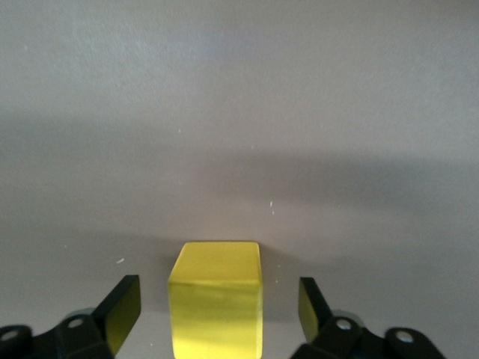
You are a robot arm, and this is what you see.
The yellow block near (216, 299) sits 1.6 centimetres from the gripper's fingertips.
